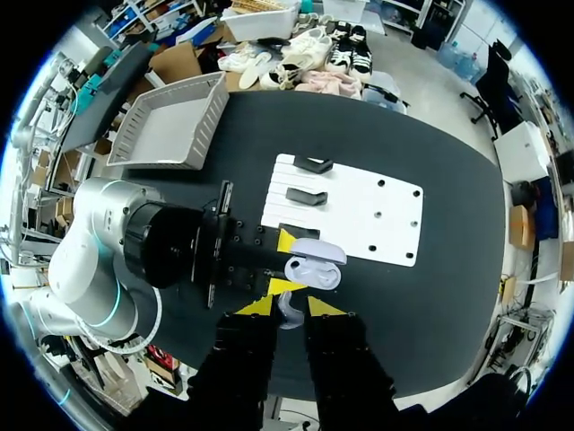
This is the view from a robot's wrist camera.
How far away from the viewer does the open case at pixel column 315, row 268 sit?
16.0 centimetres
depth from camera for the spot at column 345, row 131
34.5 centimetres
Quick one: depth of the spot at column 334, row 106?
35.4 centimetres
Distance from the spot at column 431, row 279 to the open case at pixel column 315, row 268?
31.2 centimetres
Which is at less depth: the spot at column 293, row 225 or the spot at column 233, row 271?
the spot at column 233, row 271
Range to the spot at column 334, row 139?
34.5 centimetres
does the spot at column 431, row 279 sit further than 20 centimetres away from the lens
yes
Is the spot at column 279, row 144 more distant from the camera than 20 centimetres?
yes
